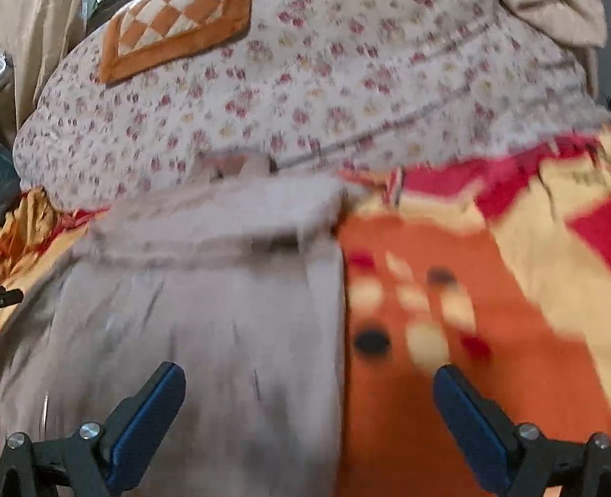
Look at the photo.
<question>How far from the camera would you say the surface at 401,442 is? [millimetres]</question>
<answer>around 145 mm</answer>
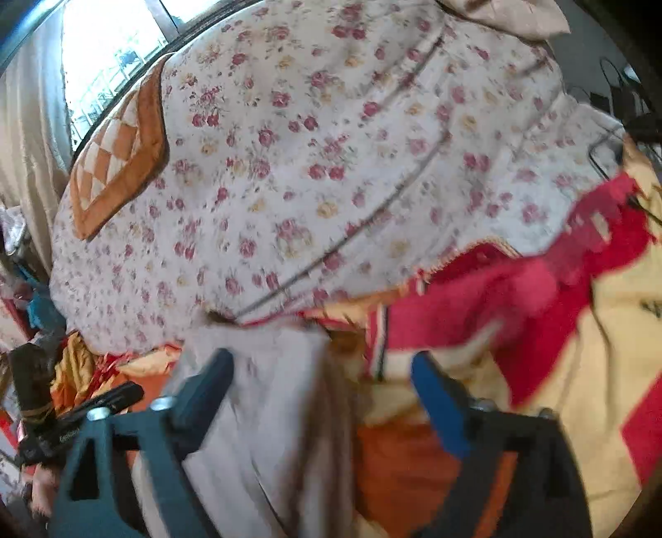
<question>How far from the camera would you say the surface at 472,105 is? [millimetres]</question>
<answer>around 226 mm</answer>
